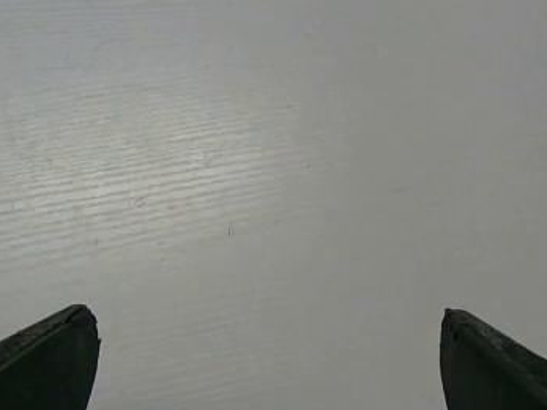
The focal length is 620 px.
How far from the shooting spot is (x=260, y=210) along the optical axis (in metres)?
0.34

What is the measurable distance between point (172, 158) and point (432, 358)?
0.602ft

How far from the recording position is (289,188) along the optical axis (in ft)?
1.12

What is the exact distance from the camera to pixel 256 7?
1.167ft

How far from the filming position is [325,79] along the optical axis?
360 mm

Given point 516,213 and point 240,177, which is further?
point 516,213

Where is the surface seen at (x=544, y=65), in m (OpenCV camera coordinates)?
(0.176, -0.090, 0.403)

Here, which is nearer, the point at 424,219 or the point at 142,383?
the point at 142,383

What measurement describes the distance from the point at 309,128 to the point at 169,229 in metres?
0.10

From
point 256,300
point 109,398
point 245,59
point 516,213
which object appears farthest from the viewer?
point 516,213

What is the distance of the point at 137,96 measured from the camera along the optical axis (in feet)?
1.08

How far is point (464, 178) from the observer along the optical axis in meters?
0.37

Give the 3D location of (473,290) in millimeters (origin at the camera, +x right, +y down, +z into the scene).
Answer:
(119, 51, 362)

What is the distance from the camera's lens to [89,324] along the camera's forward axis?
146 mm

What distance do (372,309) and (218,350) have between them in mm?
90

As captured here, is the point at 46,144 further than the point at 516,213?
No

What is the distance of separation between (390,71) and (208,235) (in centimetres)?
14.7

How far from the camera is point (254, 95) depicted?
0.35m

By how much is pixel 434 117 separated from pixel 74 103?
0.20m

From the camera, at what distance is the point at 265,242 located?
33.4cm

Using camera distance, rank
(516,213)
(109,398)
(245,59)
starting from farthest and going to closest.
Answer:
(516,213) → (245,59) → (109,398)

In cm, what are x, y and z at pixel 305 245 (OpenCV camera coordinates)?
(1.7, 2.2, 33.9)

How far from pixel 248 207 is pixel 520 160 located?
17.8 centimetres
